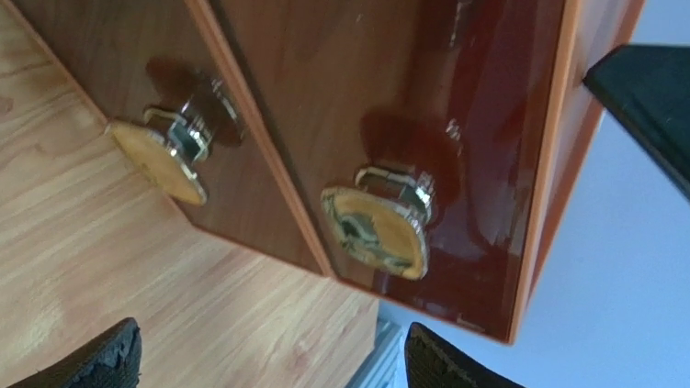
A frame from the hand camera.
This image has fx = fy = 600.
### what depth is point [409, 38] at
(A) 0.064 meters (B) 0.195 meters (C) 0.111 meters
C

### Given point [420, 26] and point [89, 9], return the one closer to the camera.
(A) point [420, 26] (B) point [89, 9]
A

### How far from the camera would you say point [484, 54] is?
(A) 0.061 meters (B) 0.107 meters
B

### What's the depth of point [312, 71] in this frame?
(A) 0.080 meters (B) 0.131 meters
B

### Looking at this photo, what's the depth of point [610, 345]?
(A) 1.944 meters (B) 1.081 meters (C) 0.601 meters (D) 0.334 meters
C

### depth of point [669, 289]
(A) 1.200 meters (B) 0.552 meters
B

